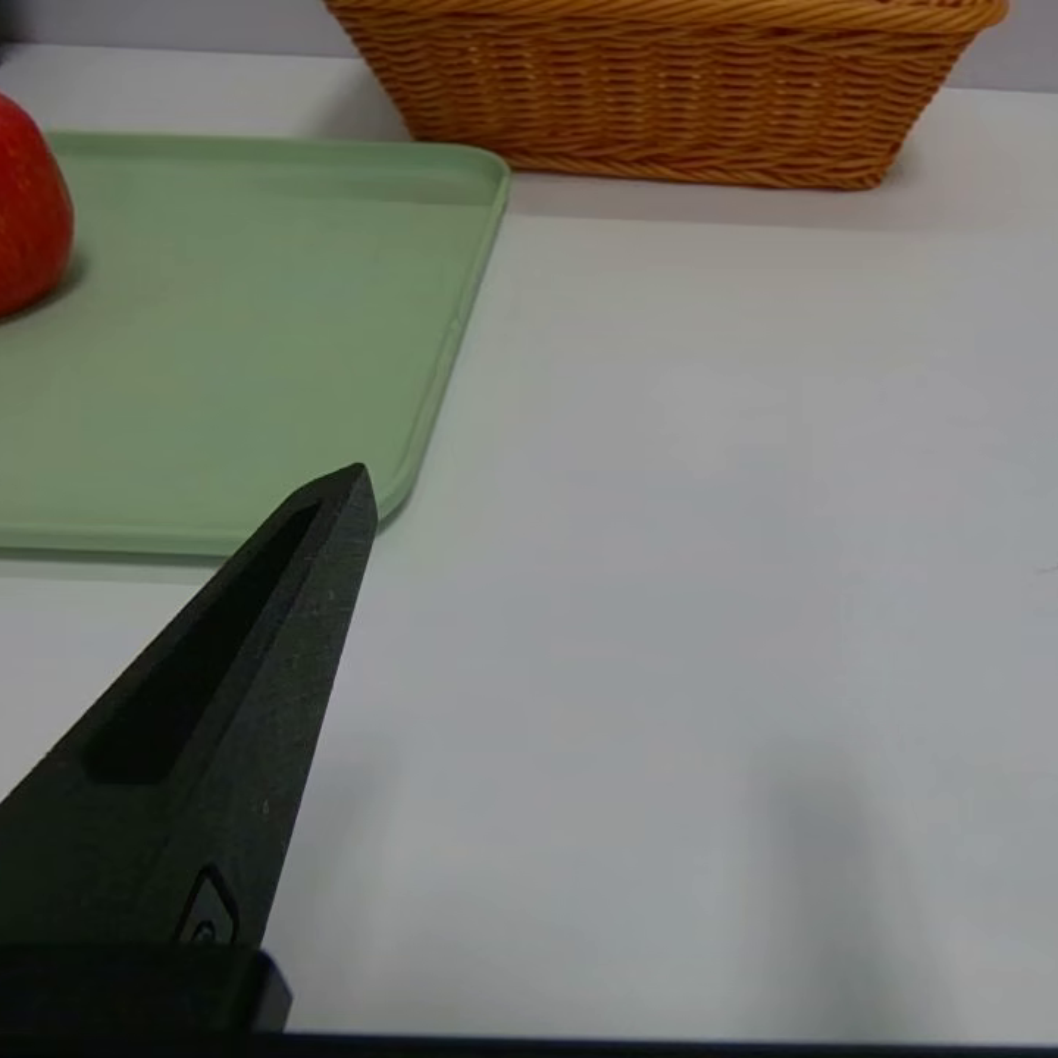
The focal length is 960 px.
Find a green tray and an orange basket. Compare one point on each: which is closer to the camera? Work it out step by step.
Green tray: pixel (106, 423), depth ≈ 29.8 cm
Orange basket: pixel (766, 93), depth ≈ 40.6 cm
Compare the depths: 29.8 < 40.6
Answer: green tray
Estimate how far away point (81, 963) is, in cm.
5.6
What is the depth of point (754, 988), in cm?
18.1
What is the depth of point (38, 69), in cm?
53.9
